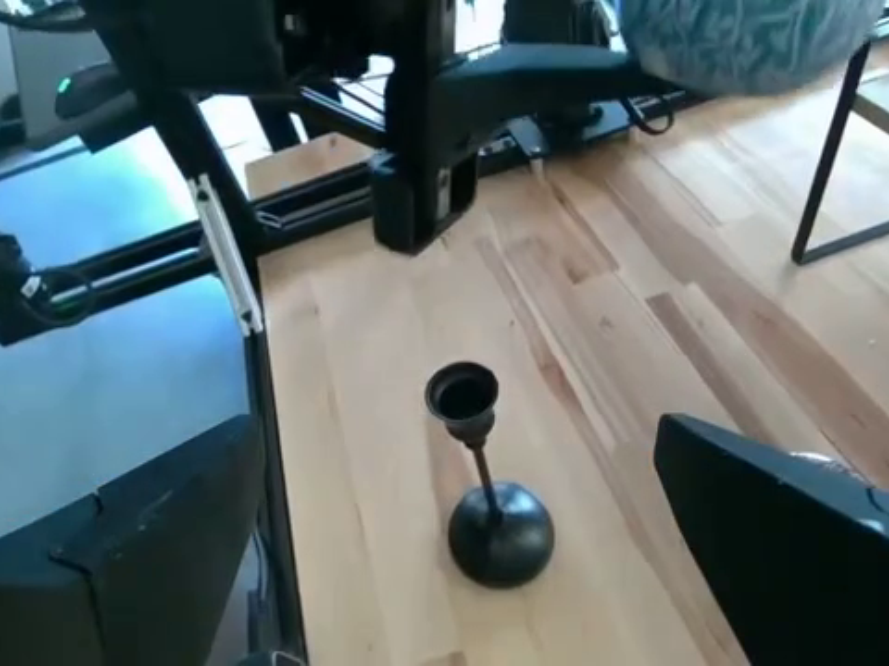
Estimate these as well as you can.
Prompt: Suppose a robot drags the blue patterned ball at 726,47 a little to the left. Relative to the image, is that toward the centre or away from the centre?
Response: toward the centre

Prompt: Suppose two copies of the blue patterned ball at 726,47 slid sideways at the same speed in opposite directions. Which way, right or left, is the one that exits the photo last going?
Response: left

